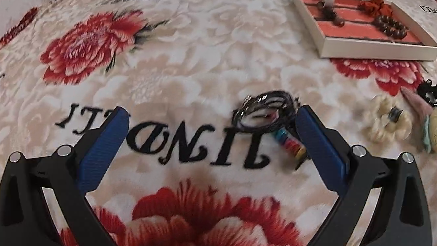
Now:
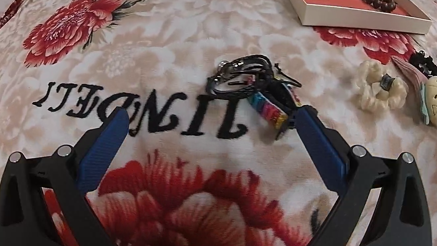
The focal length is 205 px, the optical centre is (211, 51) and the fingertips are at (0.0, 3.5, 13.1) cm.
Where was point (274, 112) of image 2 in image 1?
[294, 146]
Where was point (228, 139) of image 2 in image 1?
[253, 169]
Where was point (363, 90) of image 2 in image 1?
[373, 123]
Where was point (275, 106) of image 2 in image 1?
[296, 140]
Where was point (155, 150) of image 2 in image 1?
[187, 180]
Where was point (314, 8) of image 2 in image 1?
[332, 41]
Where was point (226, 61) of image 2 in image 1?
[251, 96]
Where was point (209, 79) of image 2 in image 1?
[235, 111]
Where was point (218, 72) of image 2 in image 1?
[243, 106]
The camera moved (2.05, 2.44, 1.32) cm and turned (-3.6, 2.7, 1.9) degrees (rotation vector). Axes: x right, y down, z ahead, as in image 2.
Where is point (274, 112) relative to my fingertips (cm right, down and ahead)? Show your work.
In image 1: (294, 146)
Lens distortion: too large to triangulate
Estimated depth ≈ 16.3 cm
Right of the camera ≈ 5.4 cm
Down from the camera ≈ 5.2 cm
From the fingertips = (right, down, depth) − fingertips = (5.4, 5.2, 16.3) − (0.0, 3.5, 13.1) = (5.4, 1.7, 3.2) cm
Between the fingers? no
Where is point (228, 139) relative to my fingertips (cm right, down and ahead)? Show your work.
In image 1: (253, 169)
Lens distortion: too large to triangulate
Estimated depth ≈ 16.0 cm
Right of the camera ≈ 1.5 cm
Down from the camera ≈ 7.3 cm
From the fingertips = (right, down, depth) − fingertips = (1.5, 7.3, 16.0) − (0.0, 3.5, 13.1) = (1.5, 3.8, 2.9) cm
Between the fingers? no
